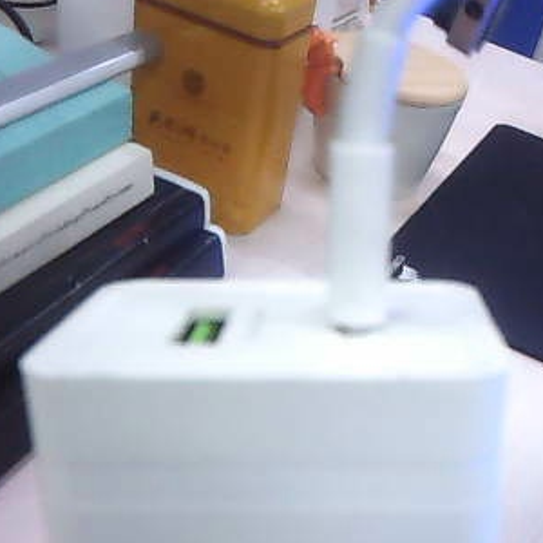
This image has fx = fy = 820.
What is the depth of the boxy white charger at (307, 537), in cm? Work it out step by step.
Physical size ≈ 4.1 cm
Endpoints: (51, 537), (495, 537)
Size in pixels = 495 - 51 = 444 px
Distance = focal length * physical size / size in pixels = 820 * 4.1 / 444 = 7.6 cm
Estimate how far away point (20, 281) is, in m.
0.34
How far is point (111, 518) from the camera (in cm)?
7.4
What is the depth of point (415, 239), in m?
0.53
